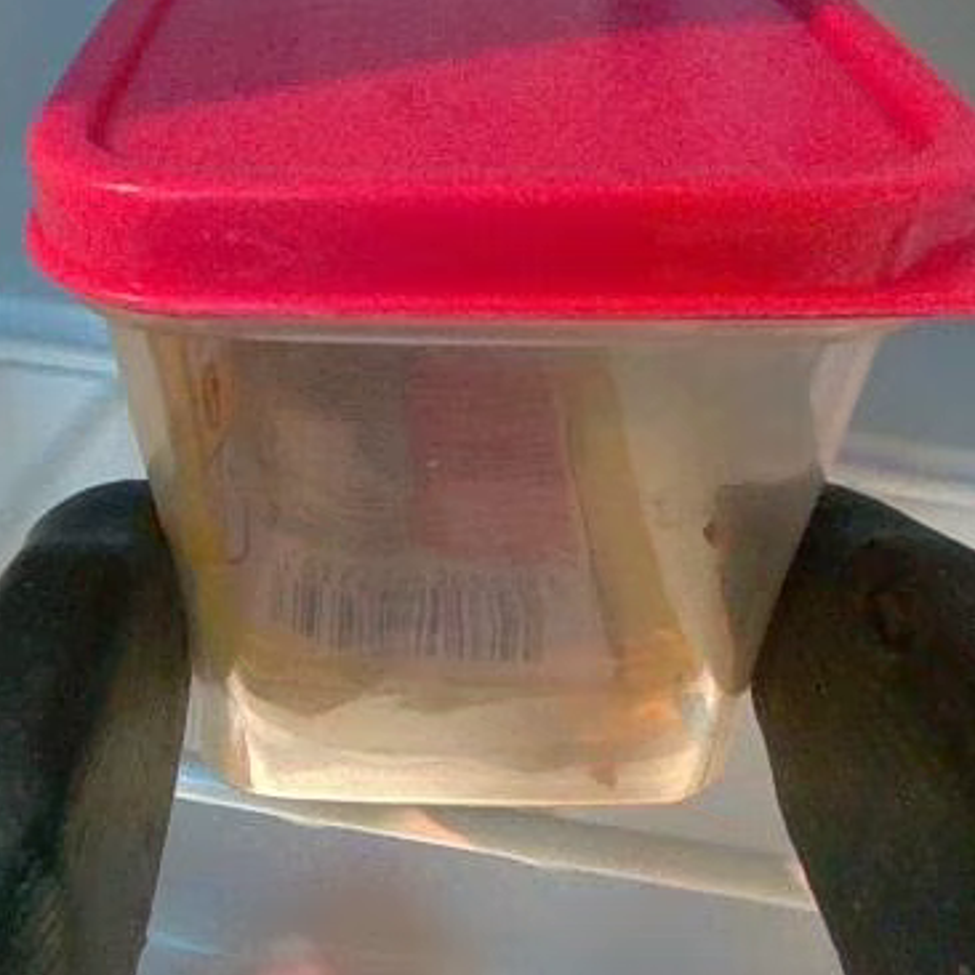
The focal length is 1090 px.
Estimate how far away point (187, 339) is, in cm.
6.9
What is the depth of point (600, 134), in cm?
6.9
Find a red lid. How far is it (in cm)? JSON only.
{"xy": [504, 305], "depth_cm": 6.3}
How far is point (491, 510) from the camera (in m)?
0.081
